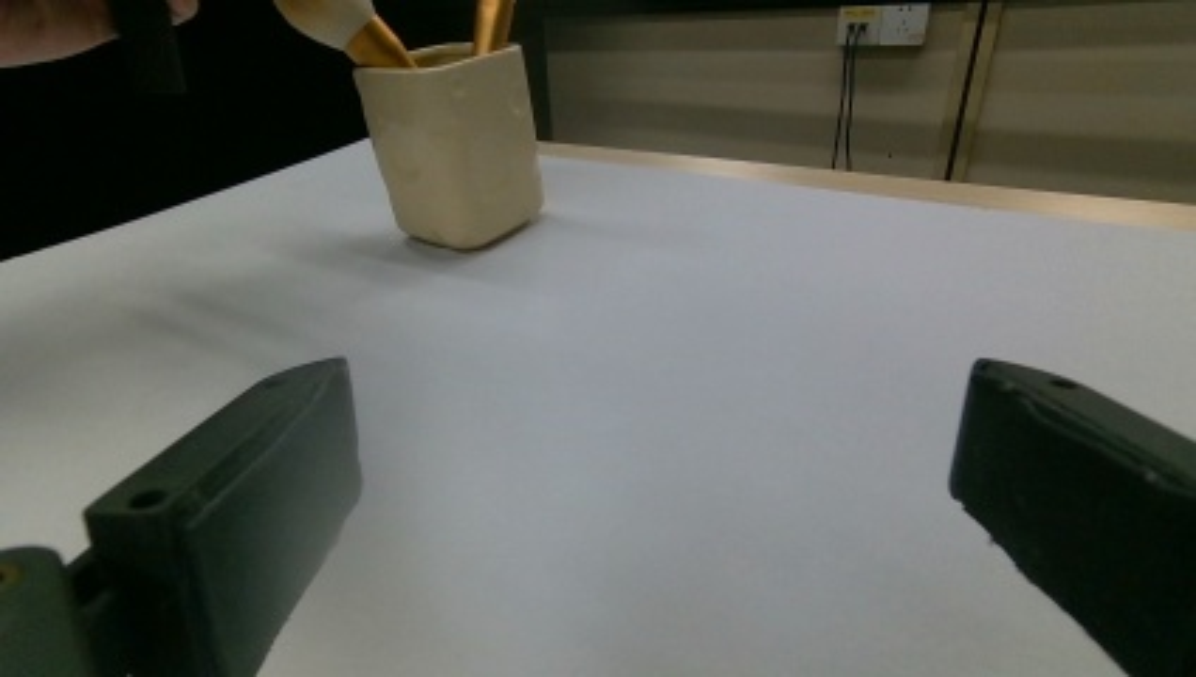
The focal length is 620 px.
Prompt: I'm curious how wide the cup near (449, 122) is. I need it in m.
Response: Best guess: 0.098 m.

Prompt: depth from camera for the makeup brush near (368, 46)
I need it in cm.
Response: The makeup brush near (368, 46) sits about 34.5 cm away.

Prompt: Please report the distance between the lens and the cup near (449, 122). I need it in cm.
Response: About 33.6 cm from the camera.

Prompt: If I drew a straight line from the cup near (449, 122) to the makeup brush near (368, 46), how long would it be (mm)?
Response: Best guess: 68 mm.

